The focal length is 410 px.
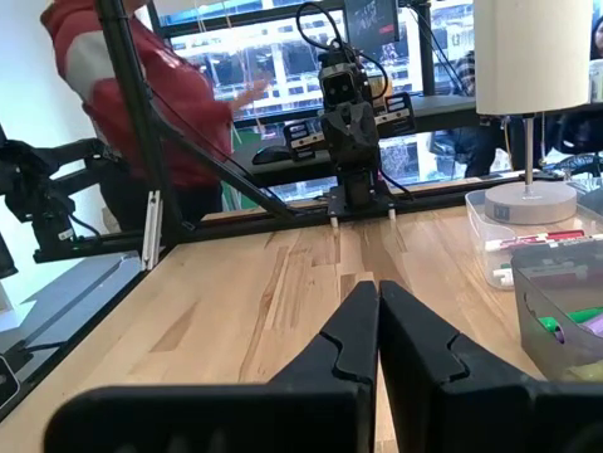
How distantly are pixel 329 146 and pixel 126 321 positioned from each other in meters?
0.35

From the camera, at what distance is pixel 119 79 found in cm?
71.0

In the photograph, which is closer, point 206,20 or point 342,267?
point 342,267

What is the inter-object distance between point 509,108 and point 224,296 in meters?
0.47

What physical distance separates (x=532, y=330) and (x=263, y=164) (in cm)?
88.7

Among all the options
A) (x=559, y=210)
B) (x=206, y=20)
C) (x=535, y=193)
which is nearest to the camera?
(x=559, y=210)

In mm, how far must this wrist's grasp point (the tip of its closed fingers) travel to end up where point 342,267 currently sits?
473

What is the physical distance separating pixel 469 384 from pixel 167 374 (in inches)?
16.38

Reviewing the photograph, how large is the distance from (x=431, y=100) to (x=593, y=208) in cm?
87.1

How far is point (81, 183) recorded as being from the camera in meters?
0.81

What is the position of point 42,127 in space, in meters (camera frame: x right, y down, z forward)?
(-1.896, -0.727, 3.180)

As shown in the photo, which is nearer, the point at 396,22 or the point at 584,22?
the point at 584,22

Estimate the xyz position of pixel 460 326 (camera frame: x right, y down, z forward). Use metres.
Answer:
(0.160, 0.101, 0.394)

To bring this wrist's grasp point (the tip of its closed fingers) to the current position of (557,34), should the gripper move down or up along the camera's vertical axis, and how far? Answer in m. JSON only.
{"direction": "up", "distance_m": 0.272}

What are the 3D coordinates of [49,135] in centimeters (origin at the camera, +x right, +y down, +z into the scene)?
(-187.5, -68.4, 323.4)

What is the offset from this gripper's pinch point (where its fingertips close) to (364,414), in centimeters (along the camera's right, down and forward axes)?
(-1.6, -0.1, -7.0)

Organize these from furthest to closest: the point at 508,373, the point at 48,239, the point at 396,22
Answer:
1. the point at 396,22
2. the point at 48,239
3. the point at 508,373

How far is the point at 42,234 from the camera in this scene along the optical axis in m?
0.82

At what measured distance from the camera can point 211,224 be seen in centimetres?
82.9

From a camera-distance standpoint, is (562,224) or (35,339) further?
(562,224)

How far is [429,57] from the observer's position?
1.45 m

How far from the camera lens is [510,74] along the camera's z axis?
534 millimetres

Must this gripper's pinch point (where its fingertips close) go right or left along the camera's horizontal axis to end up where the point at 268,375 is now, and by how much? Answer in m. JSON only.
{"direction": "left", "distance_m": 0.052}

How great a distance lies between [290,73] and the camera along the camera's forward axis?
3714 mm

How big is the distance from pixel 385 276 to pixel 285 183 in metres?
0.62

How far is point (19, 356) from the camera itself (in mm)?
445

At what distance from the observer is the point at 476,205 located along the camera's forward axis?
68.1cm
